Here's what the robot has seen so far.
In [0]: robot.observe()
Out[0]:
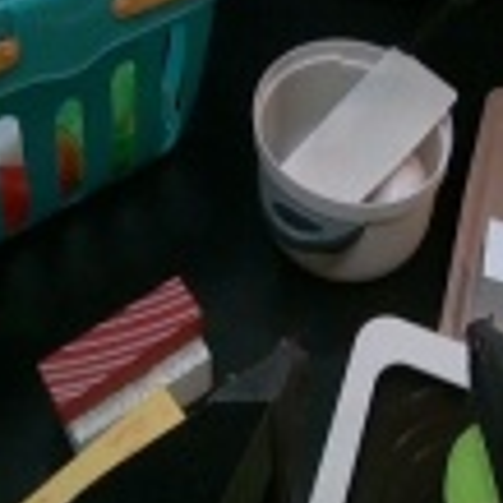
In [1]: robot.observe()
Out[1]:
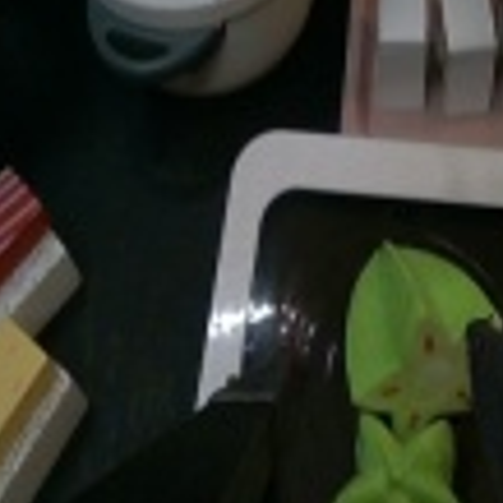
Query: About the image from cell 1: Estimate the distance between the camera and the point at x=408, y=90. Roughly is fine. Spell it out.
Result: Thirteen inches
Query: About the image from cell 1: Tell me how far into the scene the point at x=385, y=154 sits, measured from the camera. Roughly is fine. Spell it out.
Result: Twelve inches
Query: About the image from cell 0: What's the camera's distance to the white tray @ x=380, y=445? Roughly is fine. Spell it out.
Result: Thirteen inches
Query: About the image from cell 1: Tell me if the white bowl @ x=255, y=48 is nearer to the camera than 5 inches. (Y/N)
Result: N
